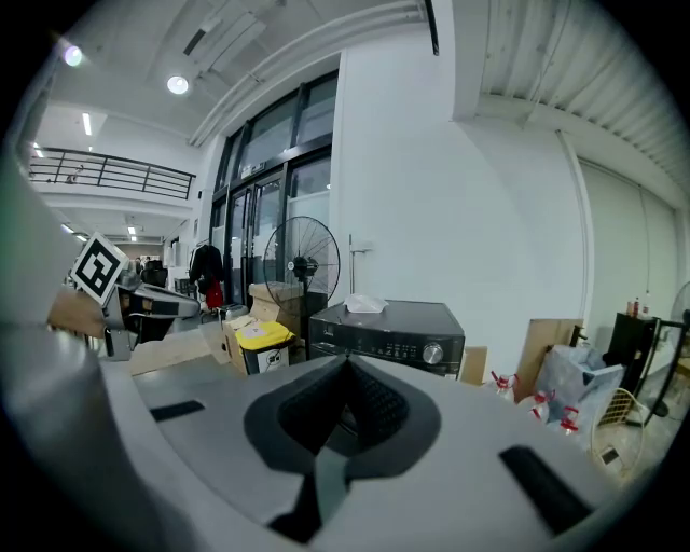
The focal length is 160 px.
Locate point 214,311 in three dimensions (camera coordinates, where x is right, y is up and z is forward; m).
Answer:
(-2.676, -0.707, 2.696)

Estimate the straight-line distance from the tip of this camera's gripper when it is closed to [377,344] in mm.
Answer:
490

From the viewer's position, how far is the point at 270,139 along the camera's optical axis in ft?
8.07

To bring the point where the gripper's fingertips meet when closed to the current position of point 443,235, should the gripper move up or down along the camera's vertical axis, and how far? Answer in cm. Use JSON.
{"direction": "up", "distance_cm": 35.5}

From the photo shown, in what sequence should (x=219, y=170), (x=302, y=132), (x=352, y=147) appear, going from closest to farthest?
1. (x=352, y=147)
2. (x=302, y=132)
3. (x=219, y=170)

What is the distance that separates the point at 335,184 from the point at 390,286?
1080 mm

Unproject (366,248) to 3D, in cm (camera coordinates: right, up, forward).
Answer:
(15.9, 23.2, 135.5)

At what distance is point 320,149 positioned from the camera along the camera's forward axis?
182.5cm

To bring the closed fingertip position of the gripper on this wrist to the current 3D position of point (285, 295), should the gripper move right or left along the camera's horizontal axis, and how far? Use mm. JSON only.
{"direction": "left", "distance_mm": 650}

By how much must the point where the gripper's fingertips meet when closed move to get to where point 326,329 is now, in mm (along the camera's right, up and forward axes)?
(-79, -165, 536)

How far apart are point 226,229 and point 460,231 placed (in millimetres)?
3776

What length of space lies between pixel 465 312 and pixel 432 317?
660 mm

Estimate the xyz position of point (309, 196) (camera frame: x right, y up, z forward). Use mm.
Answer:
(-495, 1054, 2010)

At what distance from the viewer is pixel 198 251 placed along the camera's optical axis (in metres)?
2.38

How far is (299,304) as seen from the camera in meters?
1.82

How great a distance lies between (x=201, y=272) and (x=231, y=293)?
73.9 centimetres

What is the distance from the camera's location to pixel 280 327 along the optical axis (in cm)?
126.8

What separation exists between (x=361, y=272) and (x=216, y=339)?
2.31 meters

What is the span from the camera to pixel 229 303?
288.6cm

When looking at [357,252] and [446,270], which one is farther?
[357,252]

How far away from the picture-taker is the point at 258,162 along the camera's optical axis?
2577mm

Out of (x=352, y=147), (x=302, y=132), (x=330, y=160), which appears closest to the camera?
(x=352, y=147)

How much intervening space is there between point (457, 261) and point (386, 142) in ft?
3.96

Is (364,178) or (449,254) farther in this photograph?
(364,178)

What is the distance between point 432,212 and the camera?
44.00 inches

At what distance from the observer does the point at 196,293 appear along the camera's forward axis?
3.07 metres

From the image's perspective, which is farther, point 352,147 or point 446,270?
point 352,147
